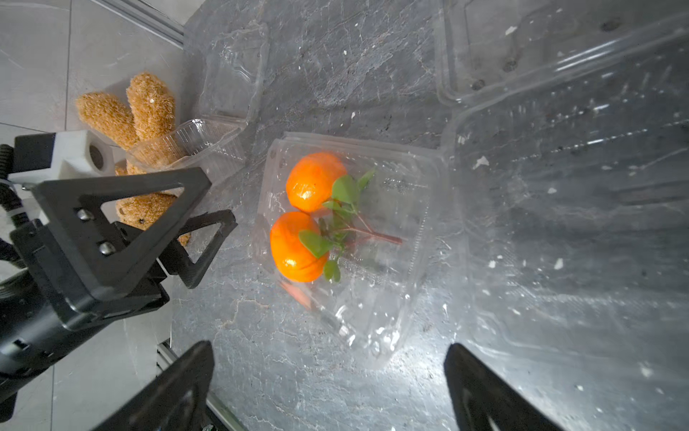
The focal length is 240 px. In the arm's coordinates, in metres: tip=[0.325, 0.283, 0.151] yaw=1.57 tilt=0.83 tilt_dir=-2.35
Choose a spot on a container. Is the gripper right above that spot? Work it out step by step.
Container: pixel (373, 298)
Going straight down, the gripper lands at: (434, 292)
Error right in the picture ≈ -0.058 m
Error up in the picture ≈ -0.013 m
Picture right, in the arm's axes = (cos(yaw), sin(yaw)) = (cos(1.57), sin(1.57)) = (0.001, 1.000)
Picture up, in the arm's axes = (-sin(yaw), cos(yaw)) = (-1.000, 0.001)
Move = error right * picture right + error up * picture up = -0.058 * (0.001, 1.000) + (-0.013) * (-1.000, 0.001) = (0.013, -0.058) m
Target = tip + move = (0.325, 0.283) + (0.013, -0.058) = (0.338, 0.225) m
Length of the move = sqrt(0.013^2 + (-0.058)^2) = 0.059 m
Lined up (within 0.02 m)? 0.059 >= 0.02, so no
